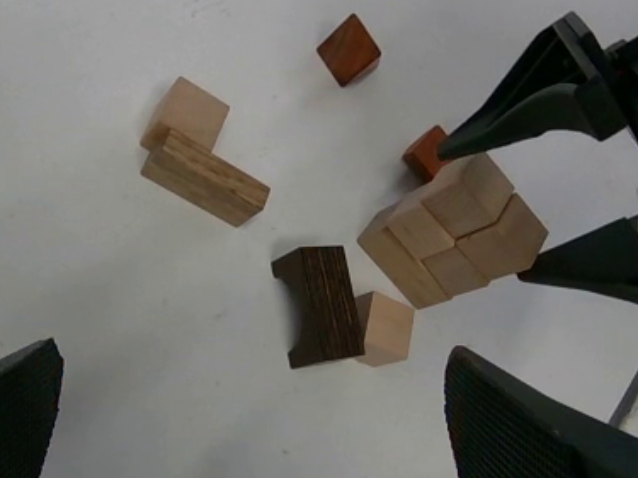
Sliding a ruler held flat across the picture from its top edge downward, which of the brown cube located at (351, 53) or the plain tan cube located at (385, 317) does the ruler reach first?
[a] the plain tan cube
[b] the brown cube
b
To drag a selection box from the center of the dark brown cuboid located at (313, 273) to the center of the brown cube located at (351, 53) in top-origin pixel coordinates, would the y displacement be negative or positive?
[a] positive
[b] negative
b
